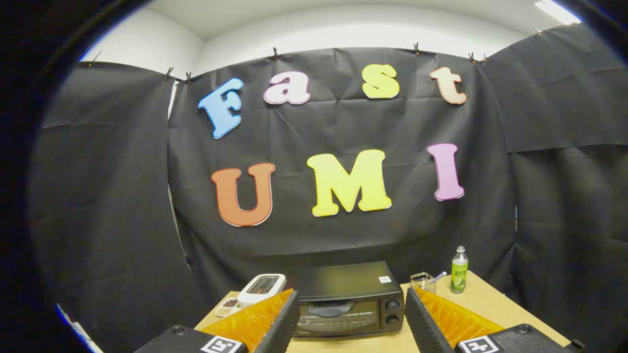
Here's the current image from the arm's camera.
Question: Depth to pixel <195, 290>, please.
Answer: Approximately 87.2 centimetres

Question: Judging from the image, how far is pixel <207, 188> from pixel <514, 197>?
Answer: Approximately 159.9 centimetres

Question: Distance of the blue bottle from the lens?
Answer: I don't see the blue bottle anywhere in the frame.

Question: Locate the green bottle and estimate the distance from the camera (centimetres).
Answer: <458, 270>, 55.6 centimetres

